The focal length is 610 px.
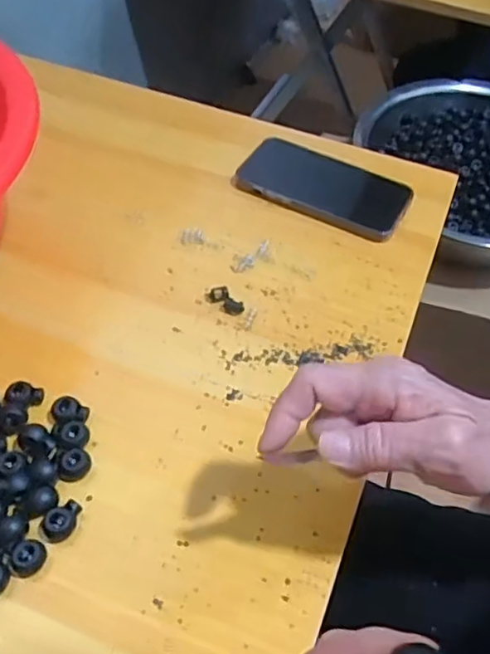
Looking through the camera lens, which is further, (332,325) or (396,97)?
(396,97)

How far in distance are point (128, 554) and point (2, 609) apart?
6.7cm

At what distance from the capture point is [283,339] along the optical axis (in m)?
0.44

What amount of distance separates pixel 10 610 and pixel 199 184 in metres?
0.36

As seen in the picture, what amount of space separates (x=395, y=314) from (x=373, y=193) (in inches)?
5.02

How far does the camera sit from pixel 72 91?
629mm

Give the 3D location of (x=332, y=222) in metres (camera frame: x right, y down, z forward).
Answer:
(0.074, -0.089, 0.513)

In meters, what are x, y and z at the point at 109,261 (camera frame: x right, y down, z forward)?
(-0.105, -0.052, 0.490)

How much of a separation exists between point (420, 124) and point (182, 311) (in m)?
0.57

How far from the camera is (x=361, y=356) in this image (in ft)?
1.42

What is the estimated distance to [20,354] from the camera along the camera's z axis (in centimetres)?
42.8

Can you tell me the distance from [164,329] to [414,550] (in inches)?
9.36

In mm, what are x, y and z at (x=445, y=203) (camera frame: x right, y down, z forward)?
(177, -109, 527)

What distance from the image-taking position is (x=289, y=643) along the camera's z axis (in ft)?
1.05

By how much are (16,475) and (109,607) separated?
9.1 centimetres

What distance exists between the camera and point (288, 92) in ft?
4.35

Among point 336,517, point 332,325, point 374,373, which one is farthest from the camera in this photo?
point 332,325

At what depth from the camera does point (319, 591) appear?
1.103 ft

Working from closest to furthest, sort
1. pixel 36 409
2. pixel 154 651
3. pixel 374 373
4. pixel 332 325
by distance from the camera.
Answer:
pixel 374 373 → pixel 154 651 → pixel 36 409 → pixel 332 325

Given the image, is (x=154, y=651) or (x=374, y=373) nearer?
(x=374, y=373)

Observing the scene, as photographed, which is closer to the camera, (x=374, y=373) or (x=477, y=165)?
(x=374, y=373)

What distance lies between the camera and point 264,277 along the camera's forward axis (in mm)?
477

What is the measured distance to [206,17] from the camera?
169.1 centimetres
